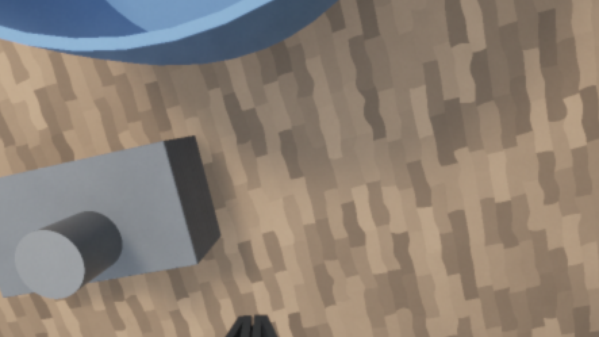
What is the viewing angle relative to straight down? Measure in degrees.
9
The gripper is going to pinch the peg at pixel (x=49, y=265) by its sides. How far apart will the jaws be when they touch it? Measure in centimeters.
4
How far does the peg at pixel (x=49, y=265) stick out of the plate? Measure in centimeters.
4
